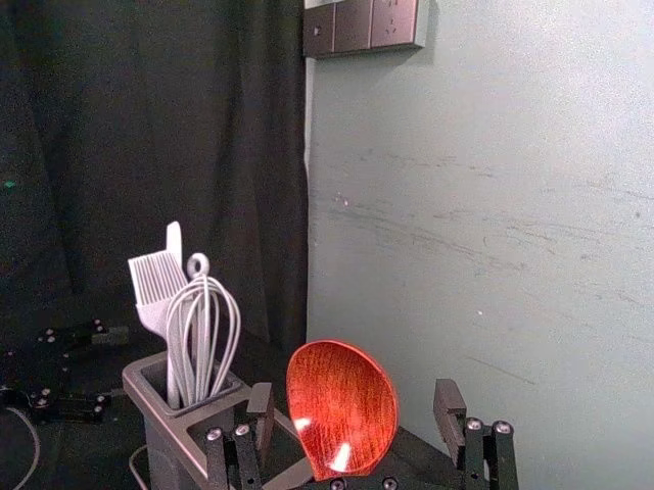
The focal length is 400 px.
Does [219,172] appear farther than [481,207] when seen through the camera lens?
Yes

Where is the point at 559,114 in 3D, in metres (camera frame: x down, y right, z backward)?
(-0.189, 0.334, -0.572)

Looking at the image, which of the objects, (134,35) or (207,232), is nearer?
(134,35)

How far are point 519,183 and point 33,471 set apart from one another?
27.84 inches

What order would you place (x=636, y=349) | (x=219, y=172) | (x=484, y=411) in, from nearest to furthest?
(x=636, y=349) → (x=484, y=411) → (x=219, y=172)

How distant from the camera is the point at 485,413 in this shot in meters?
0.743

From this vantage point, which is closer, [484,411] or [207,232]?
[484,411]

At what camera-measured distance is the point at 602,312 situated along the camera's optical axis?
1.910ft

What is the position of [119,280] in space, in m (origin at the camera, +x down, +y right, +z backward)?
(0.070, -0.423, -0.817)

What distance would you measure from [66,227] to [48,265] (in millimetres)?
77

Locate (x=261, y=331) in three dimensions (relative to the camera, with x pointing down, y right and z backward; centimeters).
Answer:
(21.7, -16.6, -102.3)

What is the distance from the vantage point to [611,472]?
0.614m

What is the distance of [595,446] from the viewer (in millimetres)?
622

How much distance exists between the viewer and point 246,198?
35.67 inches

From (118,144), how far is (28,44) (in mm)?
189

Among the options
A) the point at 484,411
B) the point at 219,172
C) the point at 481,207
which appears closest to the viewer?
the point at 481,207

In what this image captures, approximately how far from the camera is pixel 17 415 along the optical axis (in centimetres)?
45.2

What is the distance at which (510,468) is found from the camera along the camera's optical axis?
0.115 metres

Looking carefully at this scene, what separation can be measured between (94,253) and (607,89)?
88.6 centimetres

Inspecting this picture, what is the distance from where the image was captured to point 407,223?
2.566 ft

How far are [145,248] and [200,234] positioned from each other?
0.383 ft

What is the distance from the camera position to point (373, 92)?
30.65 inches

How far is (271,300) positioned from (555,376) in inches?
24.60
